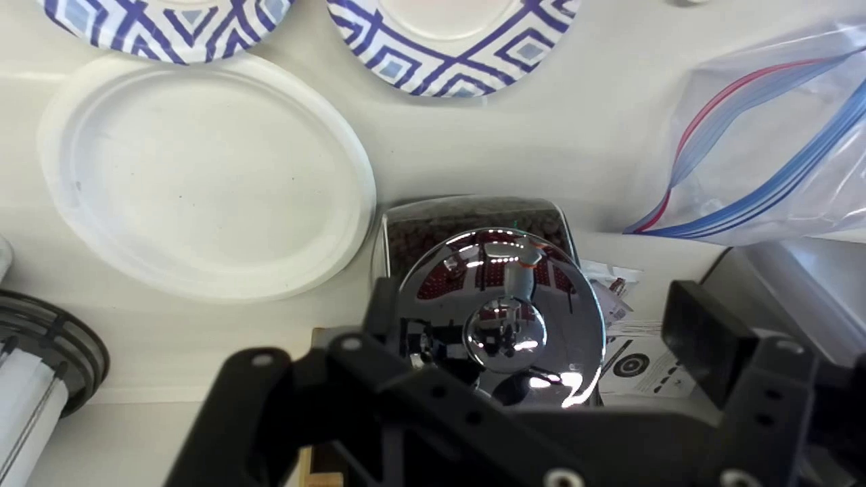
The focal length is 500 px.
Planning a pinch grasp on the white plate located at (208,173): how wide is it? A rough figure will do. 22 cm
